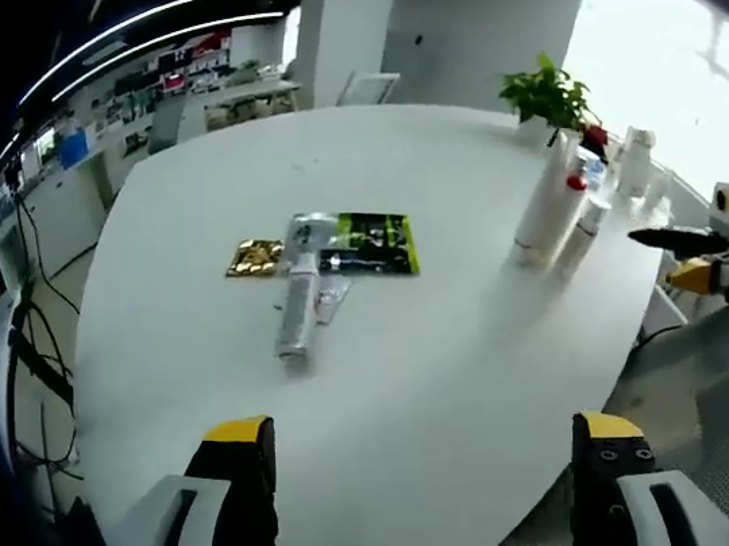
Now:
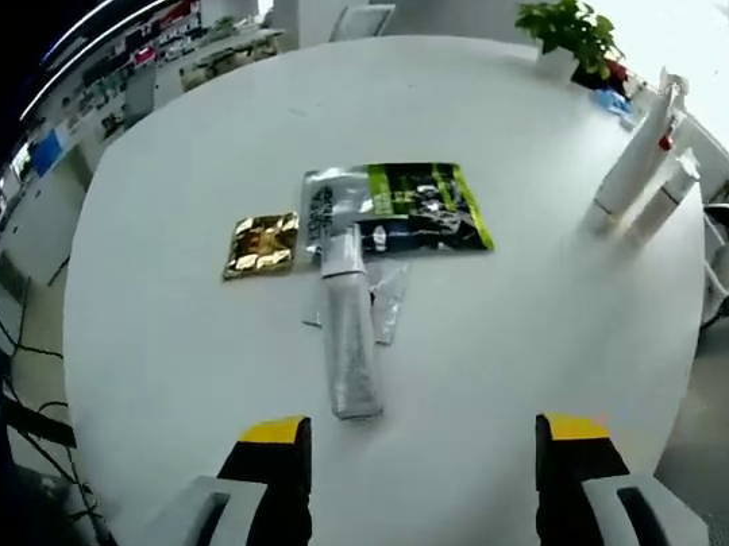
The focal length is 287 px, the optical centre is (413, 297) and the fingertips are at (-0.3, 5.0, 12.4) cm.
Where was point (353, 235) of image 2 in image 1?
[315, 254]
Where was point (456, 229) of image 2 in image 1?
[392, 260]
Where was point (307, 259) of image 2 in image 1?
[284, 269]
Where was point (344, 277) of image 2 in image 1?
[302, 275]
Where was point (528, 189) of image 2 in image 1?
[464, 235]
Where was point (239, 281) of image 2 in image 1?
[237, 278]
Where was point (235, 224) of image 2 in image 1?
[239, 242]
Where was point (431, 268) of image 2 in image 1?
[368, 284]
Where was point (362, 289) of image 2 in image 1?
[312, 284]
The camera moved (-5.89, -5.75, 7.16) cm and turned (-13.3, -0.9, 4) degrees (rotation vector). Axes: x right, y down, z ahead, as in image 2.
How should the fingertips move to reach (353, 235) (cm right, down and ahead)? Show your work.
In image 1: (315, 254)
Lens distortion: small
Corrected for the turn = (315, 254) rotated by (13.3, 0.9, -4) degrees = (309, 190)
Shift in y = 190 − 235 = -45 px
Pixels from centre = 190 − 297 = -107 px
Depth = (focal length × move down − pixels from centre × move ahead) / shift = (287 × (-5.75) − (-107) × 7.16) / (-45) = (-1650.25 − (-766.12)) / (-45) = -884.13 / (-45) = 19.6 cm
Right of the camera ≈ -4.3 cm
Down from the camera ≈ -4.4 cm
Offset = (right, down, depth) − fingertips = (-4.3, -4.4, 19.6) − (-0.3, 5.0, 12.4) = (-4.0, -9.4, 7.2) cm
Is that point where the fingertips would close? no
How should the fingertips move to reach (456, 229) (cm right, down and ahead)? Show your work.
In image 1: (392, 260)
Lens distortion: small
Corrected for the turn = (392, 260) rotated by (13.3, 0.9, -4) degrees = (390, 191)
Shift in x = 390 − 456 = -66 px
Pixels from centre = 390 − 413 = -23 px
Depth = (focal length × move right − pixels from centre × move ahead) / shift = (287 × (-5.89) − (-23) × 7.16) / (-66) = (-1690.43 − (-164.68)) / (-66) = -1525.75 / (-66) = 23.1 cm
Right of the camera ≈ 3.6 cm
Down from the camera ≈ -5.6 cm
Offset = (right, down, depth) − fingertips = (3.6, -5.6, 23.1) − (-0.3, 5.0, 12.4) = (3.9, -10.6, 10.7) cm
Is that point where the fingertips would close? no
